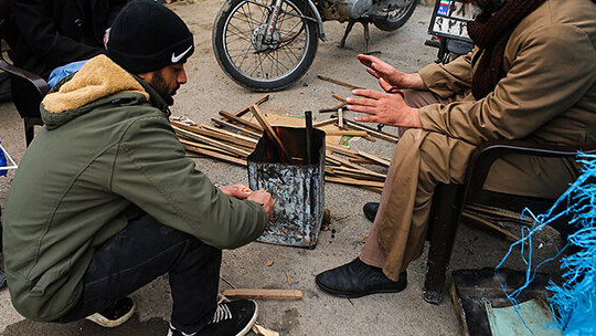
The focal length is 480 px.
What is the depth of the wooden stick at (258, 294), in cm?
234.8
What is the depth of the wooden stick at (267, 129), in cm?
260.0
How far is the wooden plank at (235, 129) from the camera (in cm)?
368.4
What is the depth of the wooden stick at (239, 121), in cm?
373.9
